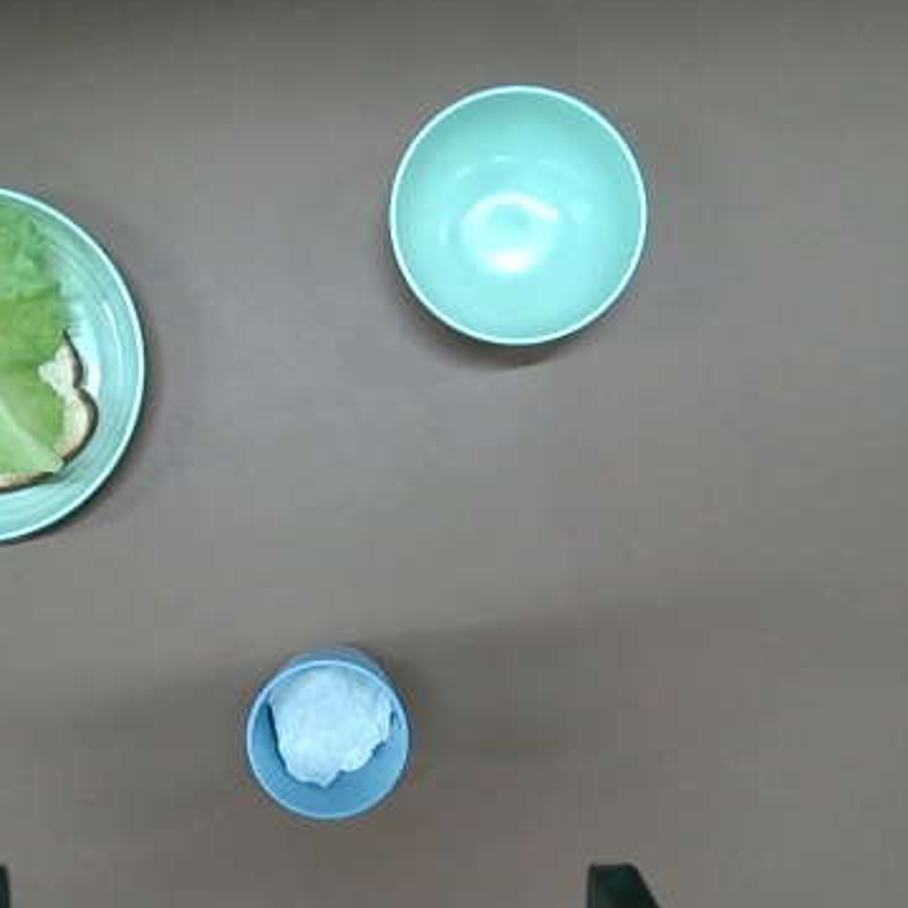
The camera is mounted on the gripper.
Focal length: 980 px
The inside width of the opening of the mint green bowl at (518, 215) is 0.126m.
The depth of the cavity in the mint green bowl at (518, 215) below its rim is 0.041m.
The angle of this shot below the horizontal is 84 deg.
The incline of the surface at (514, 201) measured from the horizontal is 11 deg.
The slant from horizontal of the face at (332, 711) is 8 deg.
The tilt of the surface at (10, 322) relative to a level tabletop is 28 deg.
